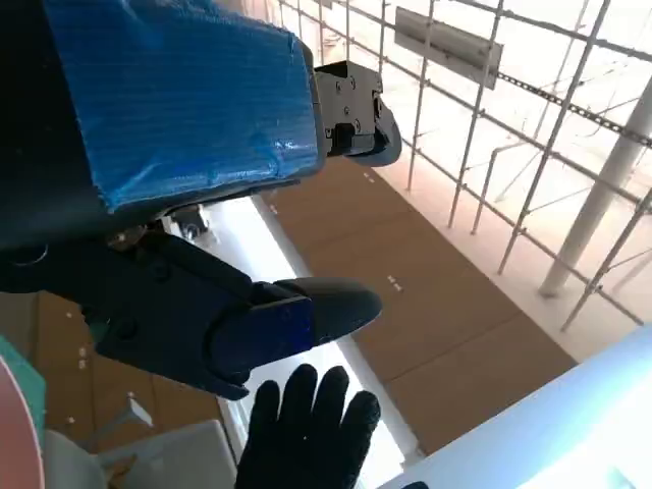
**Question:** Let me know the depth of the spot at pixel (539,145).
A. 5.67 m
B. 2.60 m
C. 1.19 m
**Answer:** B. 2.60 m

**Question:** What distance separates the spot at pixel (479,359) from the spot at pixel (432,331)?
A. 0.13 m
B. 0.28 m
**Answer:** B. 0.28 m

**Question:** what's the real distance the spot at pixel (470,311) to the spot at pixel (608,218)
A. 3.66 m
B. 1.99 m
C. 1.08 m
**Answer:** C. 1.08 m

